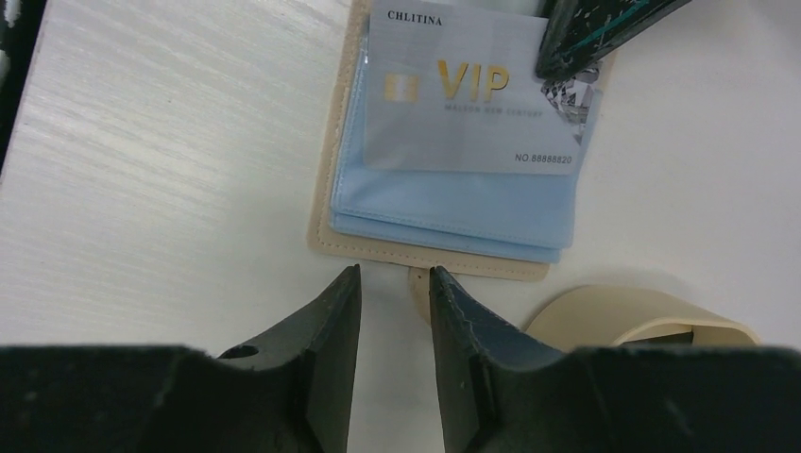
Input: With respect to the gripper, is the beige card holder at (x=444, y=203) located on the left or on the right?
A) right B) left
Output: A
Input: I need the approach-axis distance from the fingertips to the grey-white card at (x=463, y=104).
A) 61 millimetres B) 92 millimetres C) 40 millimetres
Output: C
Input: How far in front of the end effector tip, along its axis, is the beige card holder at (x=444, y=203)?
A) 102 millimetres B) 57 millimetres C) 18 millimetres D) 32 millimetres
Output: C
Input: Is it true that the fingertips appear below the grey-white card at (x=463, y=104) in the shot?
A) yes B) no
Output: A
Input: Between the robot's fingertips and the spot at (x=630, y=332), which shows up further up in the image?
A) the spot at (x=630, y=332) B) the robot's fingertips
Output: B
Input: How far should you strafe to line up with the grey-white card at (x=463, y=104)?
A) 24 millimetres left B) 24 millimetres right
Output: B
